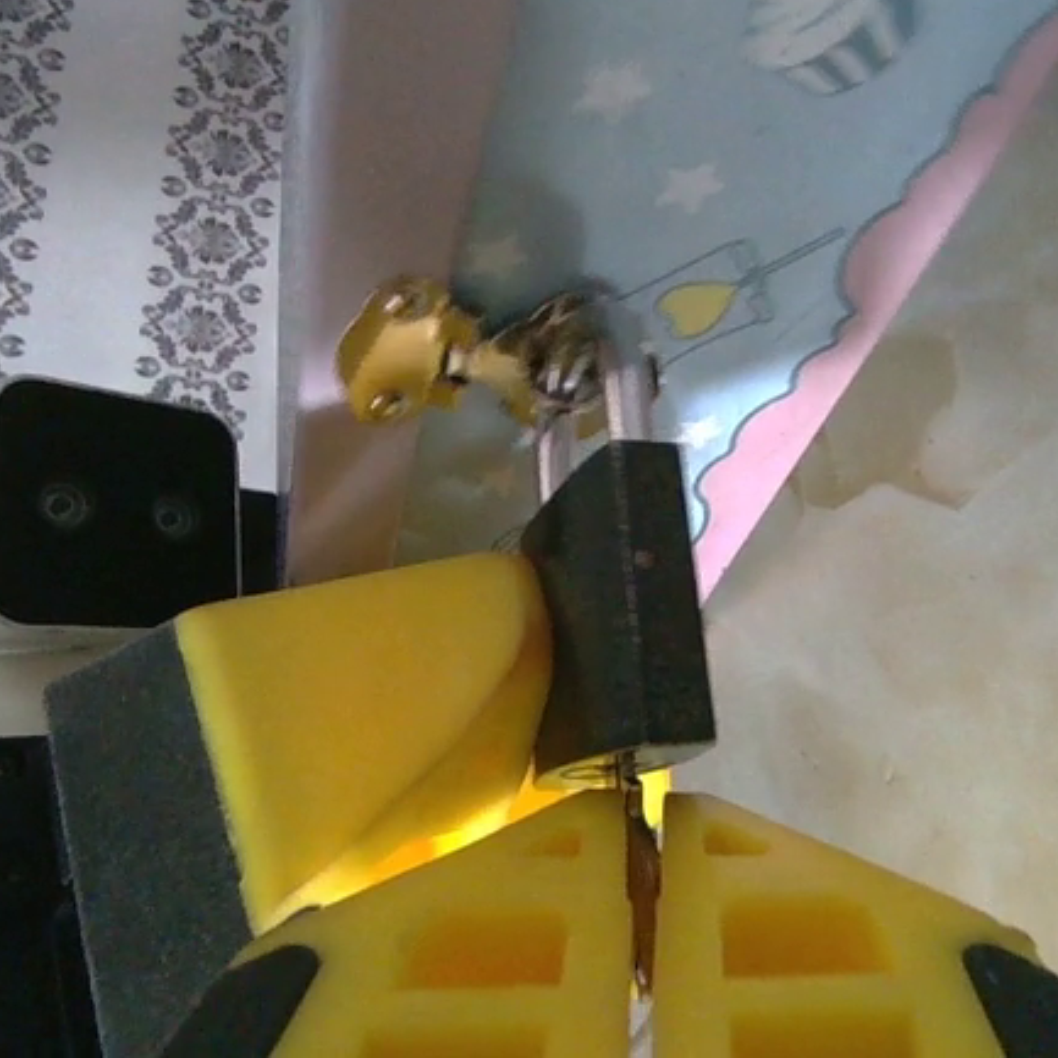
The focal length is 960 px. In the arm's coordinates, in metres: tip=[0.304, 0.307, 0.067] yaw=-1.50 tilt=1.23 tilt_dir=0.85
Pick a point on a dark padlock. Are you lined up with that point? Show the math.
Dark padlock: at (609, 538)
Spot straight below the gripper: (1029, 813)
Offset right in the image ~ 0.012 m (measured parallel to the ground, though from here the point appears left of the landing spot)
Offset up in the image ~ 0.026 m
Image right, in the arm's axes = (cos(yaw), sin(yaw)) = (cos(-1.50), sin(-1.50)) = (0.071, -0.997)
Image up, in the arm's axes = (-sin(yaw), cos(yaw)) = (0.997, 0.071)
Move = offset right * image right + offset up * image up = 0.012 * (0.071, -0.997) + 0.026 * (0.997, 0.071) = (0.027, -0.010) m
Goal = tip + move = (0.304, 0.307) + (0.027, -0.010) = (0.331, 0.297) m
Distance to move = sqrt(0.027**2 + (-0.010)**2) = 0.029 m
Lined up (within 0.02 m)? 0.029 >= 0.02, so no
